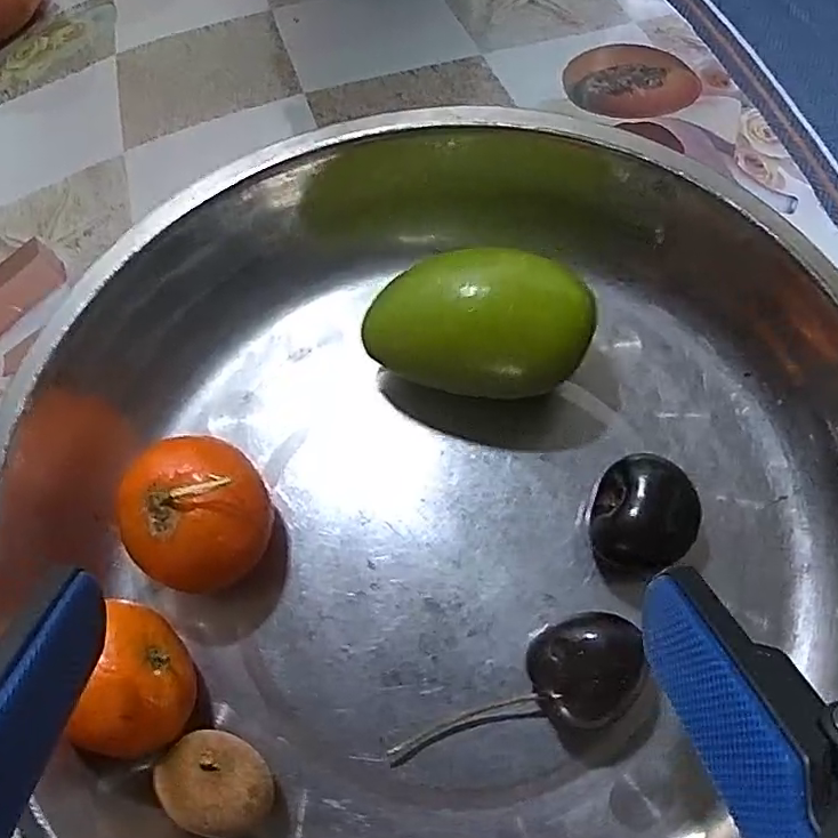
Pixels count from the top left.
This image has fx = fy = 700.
**Question:** Say someone nudges the longan straight toward the middle of the picture. Would it slide left or right?
**Answer:** right

**Question:** Which half of the photo could be discarded by mistake without losing the longan, right or left?
**Answer:** right

